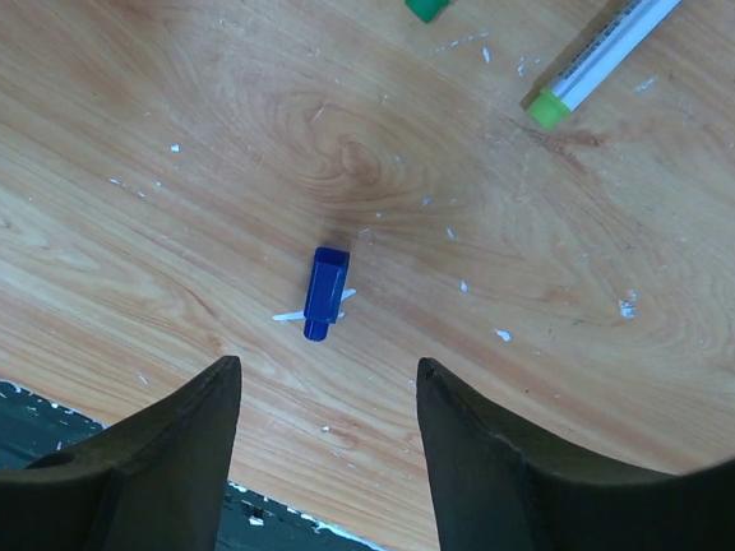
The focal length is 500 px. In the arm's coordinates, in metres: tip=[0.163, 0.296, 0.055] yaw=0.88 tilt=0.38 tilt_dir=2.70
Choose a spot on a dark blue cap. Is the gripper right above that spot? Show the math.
Dark blue cap: at (331, 262)
Where the gripper would land: (321, 319)
Offset right in the picture ≈ 0.003 m
Offset up in the picture ≈ 0.021 m
Picture right, in the arm's axes = (cos(yaw), sin(yaw)) = (cos(0.88), sin(0.88)) = (0.637, 0.771)
Picture up, in the arm's axes = (-sin(yaw), cos(yaw)) = (-0.771, 0.637)
Move = offset right · picture right + offset up · picture up = 0.003 · (0.637, 0.771) + 0.021 · (-0.771, 0.637) = (-0.014, 0.016) m
Goal = tip + move = (0.163, 0.296) + (-0.014, 0.016) = (0.149, 0.312) m
Distance to move = √((-0.014)² + 0.016²) = 0.021 m
Lined up (within 0.02 m)? 0.021 ≥ 0.02, so no
